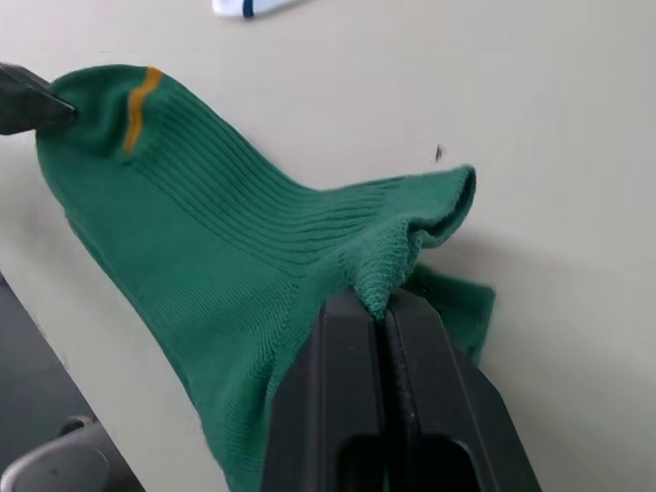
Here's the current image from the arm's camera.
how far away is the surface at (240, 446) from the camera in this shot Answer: About 12.4 cm
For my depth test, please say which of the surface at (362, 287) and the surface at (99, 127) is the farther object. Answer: The surface at (99, 127)
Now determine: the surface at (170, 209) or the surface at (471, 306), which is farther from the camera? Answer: The surface at (170, 209)
